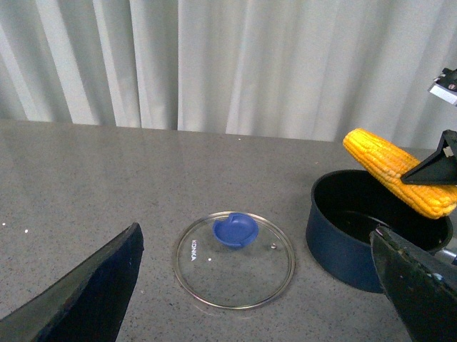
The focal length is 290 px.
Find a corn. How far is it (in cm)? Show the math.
Location: (400, 171)
Edge pixels: (345, 135), (452, 210)
Apparent size = sqrt((452 - 345)^2 + (210 - 135)^2) = 131 px
Physical size ≈ 15.4 cm
Distance = focal length * physical size / apparent size = 290 * 15.4 / 131 = 34.1 cm
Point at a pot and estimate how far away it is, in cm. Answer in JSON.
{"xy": [350, 241], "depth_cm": 32.5}
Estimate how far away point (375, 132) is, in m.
0.701
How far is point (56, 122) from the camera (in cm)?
81.1
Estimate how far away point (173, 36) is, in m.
0.642
